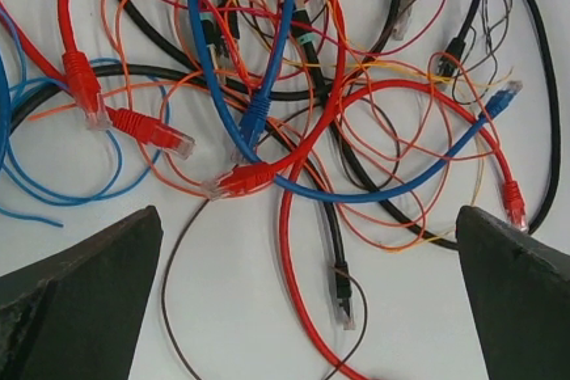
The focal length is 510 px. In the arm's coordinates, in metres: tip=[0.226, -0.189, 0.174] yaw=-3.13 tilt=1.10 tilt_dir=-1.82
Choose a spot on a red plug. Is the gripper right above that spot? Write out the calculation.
Red plug: pixel (146, 129)
Going straight down, the gripper lands at: (180, 230)
Error right in the image ≈ -0.026 m
Error up in the image ≈ 0.052 m
Image right, in the arm's axes = (cos(yaw), sin(yaw)) = (cos(-3.13), sin(-3.13)) = (-1.000, -0.012)
Image up, in the arm's axes = (-sin(yaw), cos(yaw)) = (0.012, -1.000)
Move = error right × image right + error up × image up = -0.026 × (-1.000, -0.012) + 0.052 × (0.012, -1.000) = (0.027, -0.052) m
New position = tip + move = (0.226, -0.189) + (0.027, -0.052) = (0.253, -0.241) m
Length of the move = √(0.027² + (-0.052)²) = 0.059 m
Lined up (within 0.02 m)? 0.059 ≥ 0.02, so no
